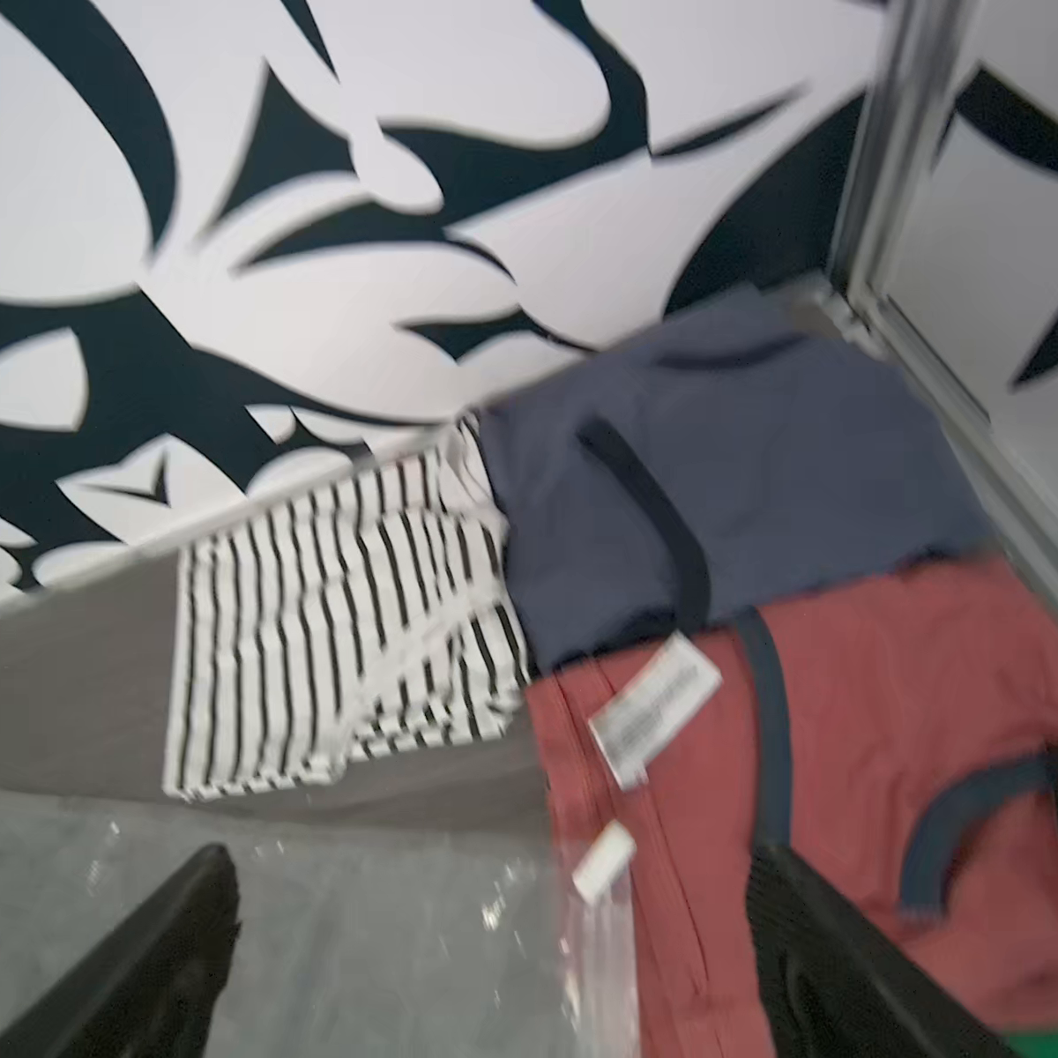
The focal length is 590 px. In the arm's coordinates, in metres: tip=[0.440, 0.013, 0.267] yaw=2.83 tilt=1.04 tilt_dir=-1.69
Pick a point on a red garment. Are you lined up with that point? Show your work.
Red garment: pixel (882, 778)
Spot straight below the gripper: (663, 905)
Gap right in the picture ≈ 0.107 m
Gap up in the picture ≈ 0.048 m
Picture right, in the arm's axes = (cos(yaw), sin(yaw)) = (cos(2.83), sin(2.83)) = (-0.952, 0.307)
Picture up, in the arm's axes = (-sin(yaw), cos(yaw)) = (-0.307, -0.952)
Move = gap right × picture right + gap up × picture up = 0.107 × (-0.952, 0.307) + 0.048 × (-0.307, -0.952) = (-0.117, -0.013) m
Target = tip + move = (0.440, 0.013) + (-0.117, -0.013) = (0.323, 0.000) m
Length of the move = √((-0.117)² + (-0.013)²) = 0.118 m
Lined up (within 0.02 m)? 0.118 ≥ 0.02, so no
